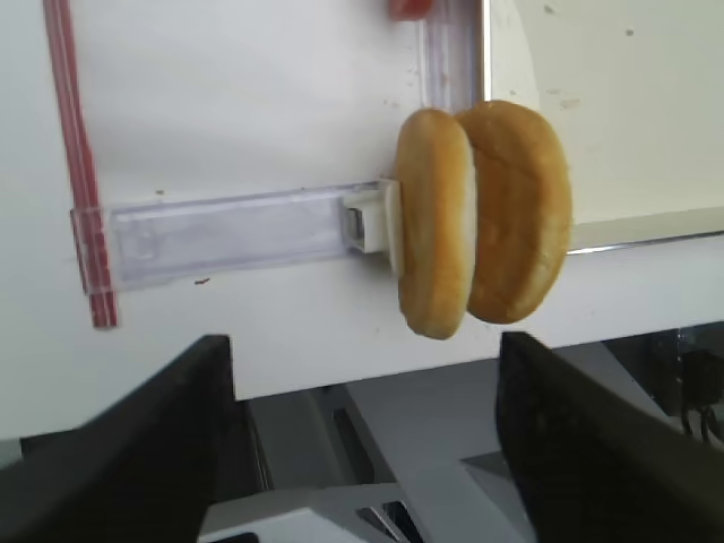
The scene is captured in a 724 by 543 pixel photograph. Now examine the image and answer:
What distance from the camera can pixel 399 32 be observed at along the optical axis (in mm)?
269

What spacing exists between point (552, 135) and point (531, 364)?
122mm

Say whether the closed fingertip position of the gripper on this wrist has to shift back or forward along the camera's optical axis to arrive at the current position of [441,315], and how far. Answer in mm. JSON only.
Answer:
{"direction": "forward", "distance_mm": 76}

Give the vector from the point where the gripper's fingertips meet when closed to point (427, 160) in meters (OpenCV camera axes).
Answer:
(0.022, -0.058, 0.077)

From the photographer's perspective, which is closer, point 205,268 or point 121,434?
point 121,434

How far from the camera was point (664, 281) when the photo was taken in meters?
0.326

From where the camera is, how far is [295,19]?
257 millimetres

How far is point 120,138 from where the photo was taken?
0.249 meters

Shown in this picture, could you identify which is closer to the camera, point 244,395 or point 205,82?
point 205,82

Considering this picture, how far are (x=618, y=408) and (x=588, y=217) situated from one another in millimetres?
240

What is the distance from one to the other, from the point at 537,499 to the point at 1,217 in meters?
0.245

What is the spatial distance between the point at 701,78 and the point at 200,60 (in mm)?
264

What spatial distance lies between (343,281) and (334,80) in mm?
99

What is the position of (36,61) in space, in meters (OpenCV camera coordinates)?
(-0.139, -0.078, 0.238)

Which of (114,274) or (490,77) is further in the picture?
(490,77)

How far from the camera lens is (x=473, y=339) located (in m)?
0.306

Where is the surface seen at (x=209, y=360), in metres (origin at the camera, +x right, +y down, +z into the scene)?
(-0.028, 0.021, 0.103)

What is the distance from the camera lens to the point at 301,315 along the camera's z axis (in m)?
0.282

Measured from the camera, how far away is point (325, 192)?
0.273 meters

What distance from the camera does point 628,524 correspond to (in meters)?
0.067

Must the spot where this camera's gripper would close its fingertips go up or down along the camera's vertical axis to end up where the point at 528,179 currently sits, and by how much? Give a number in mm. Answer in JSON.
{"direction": "up", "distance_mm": 51}

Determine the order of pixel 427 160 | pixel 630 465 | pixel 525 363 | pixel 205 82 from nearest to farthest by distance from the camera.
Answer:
pixel 630 465
pixel 525 363
pixel 427 160
pixel 205 82

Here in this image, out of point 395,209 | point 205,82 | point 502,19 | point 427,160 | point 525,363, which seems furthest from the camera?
point 502,19

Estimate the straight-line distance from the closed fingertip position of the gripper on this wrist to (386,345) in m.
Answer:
0.176

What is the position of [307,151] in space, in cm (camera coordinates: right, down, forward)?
(-2.7, -4.5, 26.8)

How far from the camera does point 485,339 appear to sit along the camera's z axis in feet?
1.008

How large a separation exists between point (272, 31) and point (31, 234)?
0.141 meters
